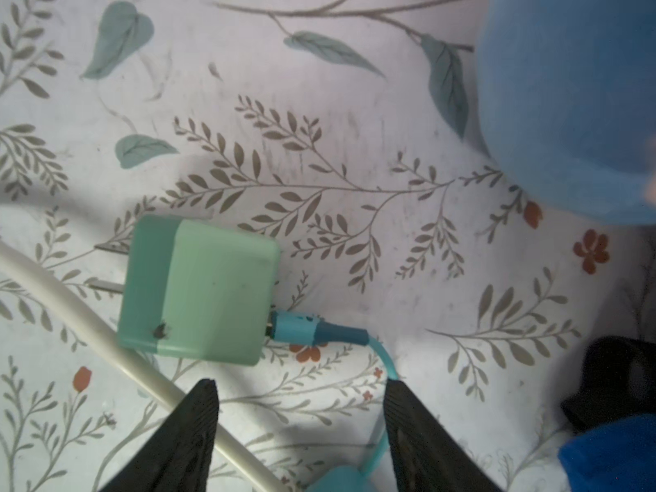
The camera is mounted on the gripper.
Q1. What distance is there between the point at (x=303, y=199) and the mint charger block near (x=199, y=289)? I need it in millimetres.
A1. I get 51 millimetres.

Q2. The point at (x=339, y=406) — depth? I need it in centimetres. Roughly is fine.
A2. Looks like 12 centimetres.

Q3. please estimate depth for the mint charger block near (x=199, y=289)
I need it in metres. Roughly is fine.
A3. Estimated at 0.08 metres.

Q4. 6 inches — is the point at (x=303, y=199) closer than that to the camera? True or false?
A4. true

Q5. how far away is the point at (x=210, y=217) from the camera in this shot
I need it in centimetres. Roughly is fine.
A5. Close to 11 centimetres.

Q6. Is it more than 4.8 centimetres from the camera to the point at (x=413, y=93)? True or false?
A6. true

